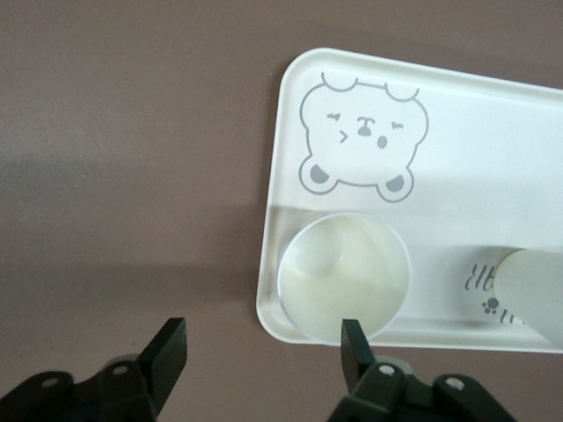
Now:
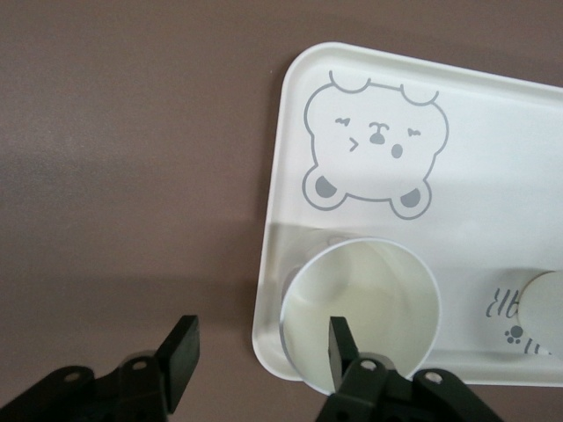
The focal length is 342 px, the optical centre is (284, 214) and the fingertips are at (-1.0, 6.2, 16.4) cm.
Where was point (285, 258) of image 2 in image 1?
[284, 237]
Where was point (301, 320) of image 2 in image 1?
[299, 290]
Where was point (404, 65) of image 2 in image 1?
[388, 67]
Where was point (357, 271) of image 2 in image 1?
[347, 248]
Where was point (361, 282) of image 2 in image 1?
[351, 258]
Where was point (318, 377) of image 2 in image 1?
[314, 334]
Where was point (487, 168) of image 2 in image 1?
[464, 156]
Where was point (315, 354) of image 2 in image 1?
[312, 317]
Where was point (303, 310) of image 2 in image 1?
[300, 282]
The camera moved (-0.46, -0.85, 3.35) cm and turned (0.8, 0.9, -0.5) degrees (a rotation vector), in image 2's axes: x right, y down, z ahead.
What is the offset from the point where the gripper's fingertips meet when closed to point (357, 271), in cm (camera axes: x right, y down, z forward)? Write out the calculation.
Match in image 1: (347, 248)
Lens distortion: small
Corrected for the turn = (347, 248) rotated by (-0.8, -0.9, 0.5) degrees = (341, 253)
Parallax in y = 253 - 271 = -18 px
Pixels from centre = 253 - 214 = 39 px
Depth = (focal length * move down - pixels from centre * move ahead) / parallax = (342 * (-0.85) - 39 * 3.35) / (-18) = (-290.7 - 130.65) / (-18) = -421.35 / (-18) = 23.4 cm
Right of the camera = (x - centre x) * depth / focal length = (357 - 284) * 23.4 / 342 = 5.0 cm
Down from the camera = (y - centre y) * depth / focal length = (271 - 214) * 23.4 / 342 = 3.9 cm
From the fingertips = (right, down, depth) - fingertips = (5.0, 3.9, 23.4) - (-1.0, 6.2, 16.4) = (6.0, -2.3, 7.0) cm
Between the fingers? no
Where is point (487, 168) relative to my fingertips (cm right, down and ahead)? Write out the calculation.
Match in image 1: (464, 156)
Lens distortion: small
Corrected for the turn = (464, 156) rotated by (-0.8, -0.9, 0.5) degrees = (457, 163)
Parallax in x = 457 - 487 = -30 px
Pixels from centre = 457 - 284 = 173 px
Depth = (focal length * move right - pixels from centre * move ahead) / parallax = (342 * (-0.46) - 173 * 3.35) / (-30) = (-157.32 - 579.55) / (-30) = -736.87 / (-30) = 24.6 cm
Right of the camera: about 14.8 cm
Down from the camera: about -3.4 cm
From the fingertips = (right, down, depth) - fingertips = (14.8, -3.4, 24.6) - (-1.0, 6.2, 16.4) = (15.8, -9.6, 8.2) cm
Between the fingers? no
